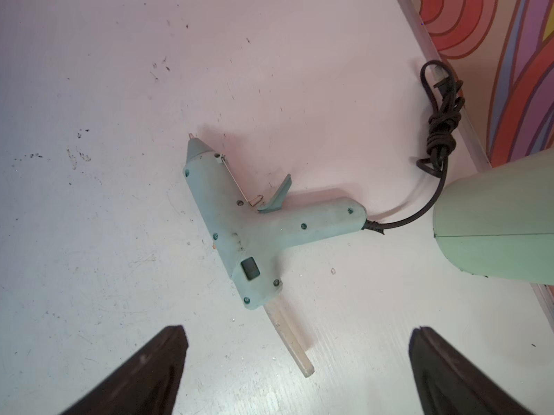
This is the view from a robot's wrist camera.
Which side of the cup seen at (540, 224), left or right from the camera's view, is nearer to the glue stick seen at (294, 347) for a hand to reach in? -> Left.
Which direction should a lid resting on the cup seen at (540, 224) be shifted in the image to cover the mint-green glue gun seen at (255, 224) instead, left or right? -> Left.
